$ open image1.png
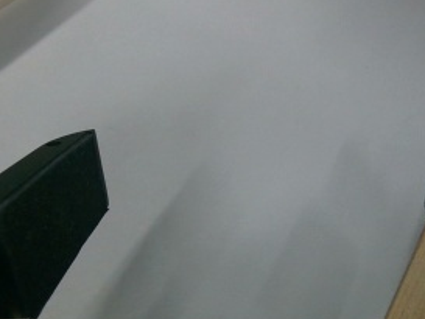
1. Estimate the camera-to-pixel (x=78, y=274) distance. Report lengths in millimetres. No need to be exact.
121mm
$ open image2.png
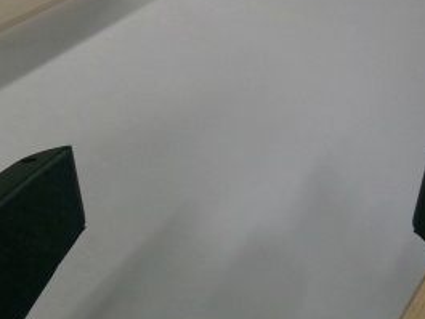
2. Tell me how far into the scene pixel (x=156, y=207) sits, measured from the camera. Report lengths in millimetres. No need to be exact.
138mm
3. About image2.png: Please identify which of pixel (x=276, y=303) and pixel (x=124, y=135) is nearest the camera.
Pixel (x=276, y=303)
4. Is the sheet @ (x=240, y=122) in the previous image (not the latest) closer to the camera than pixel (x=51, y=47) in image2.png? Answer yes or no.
Yes
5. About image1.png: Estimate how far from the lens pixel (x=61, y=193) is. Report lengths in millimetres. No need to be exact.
75mm
